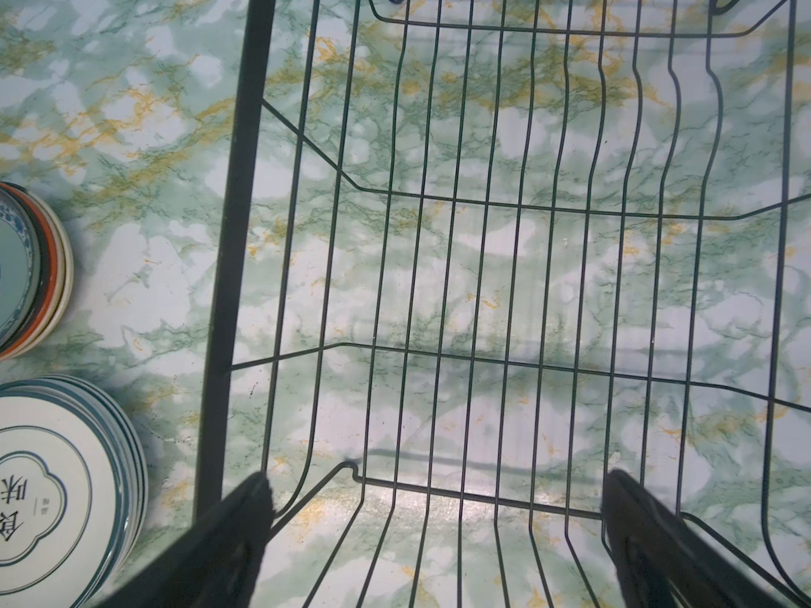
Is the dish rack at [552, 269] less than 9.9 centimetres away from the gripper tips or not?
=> Nope.
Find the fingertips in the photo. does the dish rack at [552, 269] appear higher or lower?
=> Higher.
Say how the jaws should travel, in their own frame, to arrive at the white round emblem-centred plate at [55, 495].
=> Left: 32.0 centimetres, down: 18.2 centimetres and forward: 12.5 centimetres.
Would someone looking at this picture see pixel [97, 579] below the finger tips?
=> Yep.
